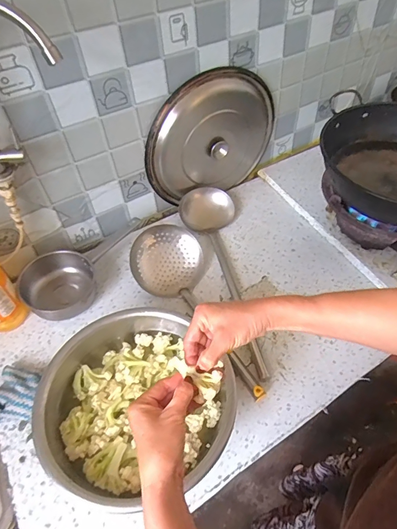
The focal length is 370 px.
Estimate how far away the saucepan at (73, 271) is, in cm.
85.7
